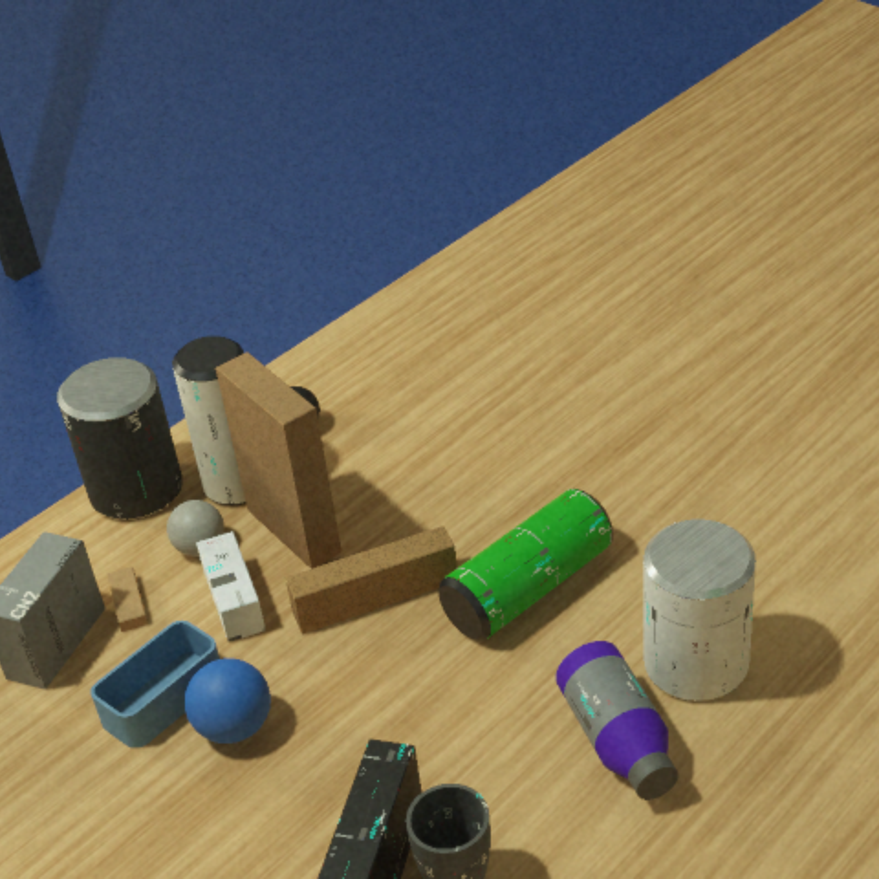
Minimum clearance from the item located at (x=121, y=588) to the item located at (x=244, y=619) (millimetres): 49
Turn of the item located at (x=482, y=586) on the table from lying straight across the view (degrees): 42
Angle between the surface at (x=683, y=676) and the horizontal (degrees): 90
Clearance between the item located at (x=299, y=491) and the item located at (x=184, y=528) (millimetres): 28
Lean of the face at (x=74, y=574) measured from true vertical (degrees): 0
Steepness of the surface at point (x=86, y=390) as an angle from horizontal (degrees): 0
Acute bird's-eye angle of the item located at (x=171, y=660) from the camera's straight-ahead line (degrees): 46
